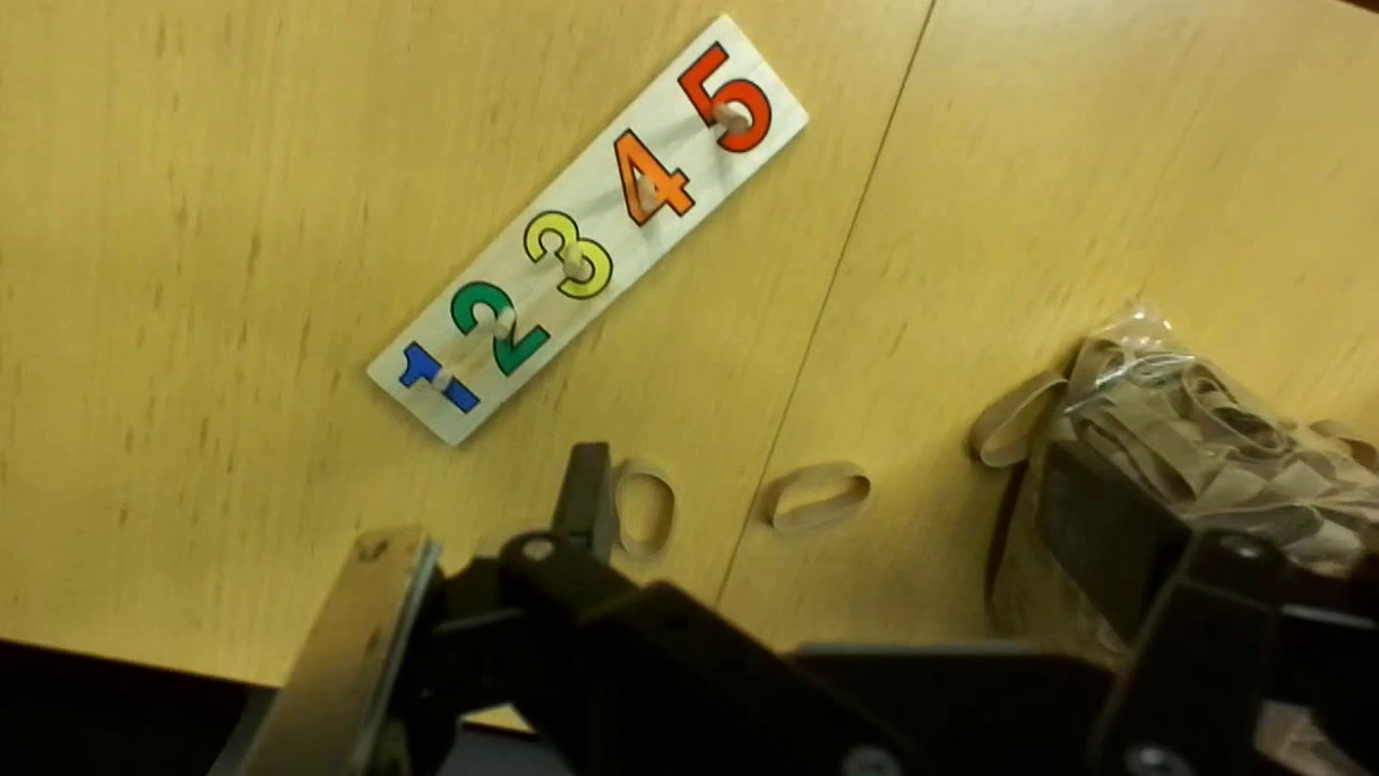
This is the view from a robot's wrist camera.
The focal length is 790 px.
Before I do anything, I need to know how wide the flat wooden board near (528,269) is. (in centimetres)
5.2 cm

Give an estimate of the overall length of the flat wooden board near (528,269). (in centimetres)
21.4 cm

